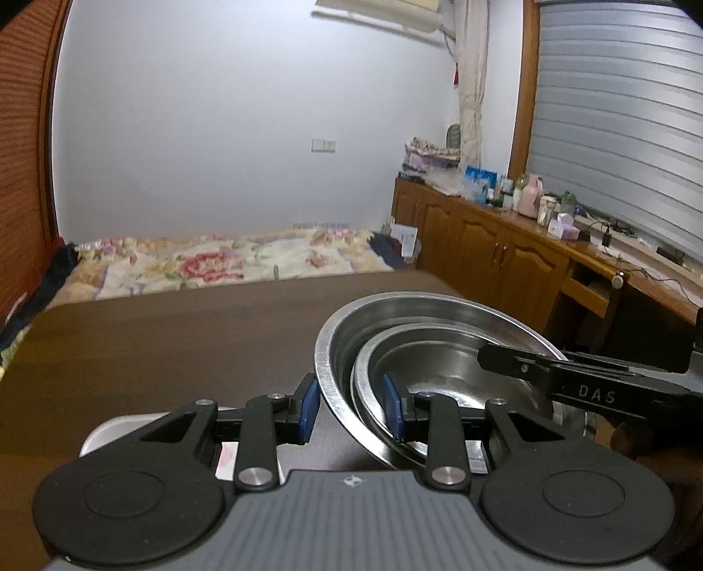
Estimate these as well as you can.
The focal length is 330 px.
How far does point column 78, row 305 sit from point column 157, row 182? Give it in m.
Answer:
1.71 m
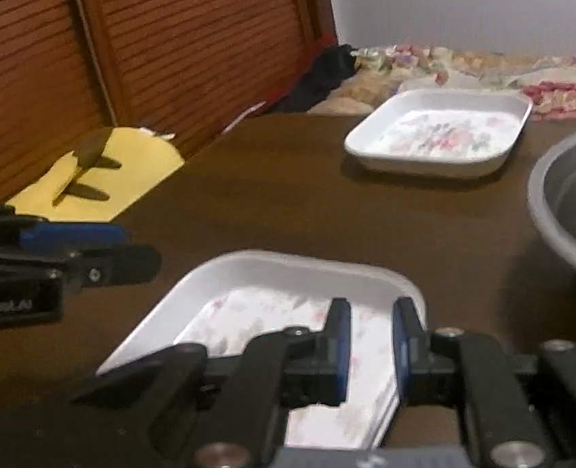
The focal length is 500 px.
How far does point column 70, row 456 sit from point column 556, row 318? Give it in m.
Answer:
0.23 m
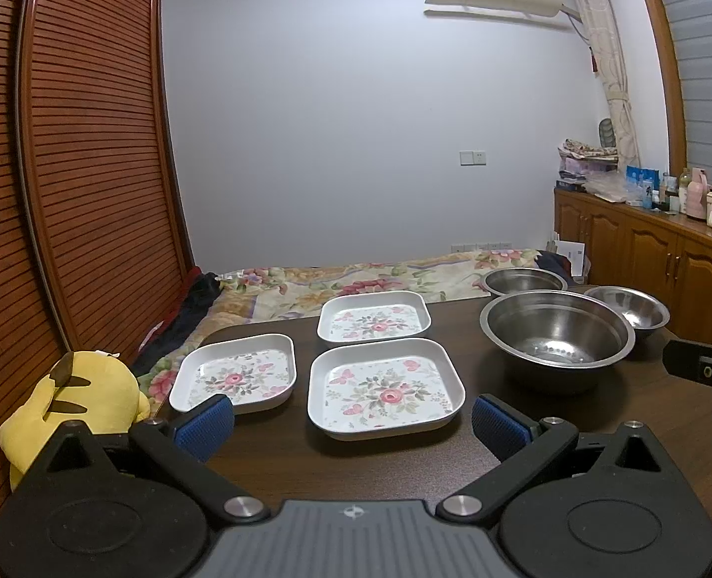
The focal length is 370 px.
How far does point column 260, row 307 sit from point column 80, row 154? Give it in m.
Answer:
0.78 m
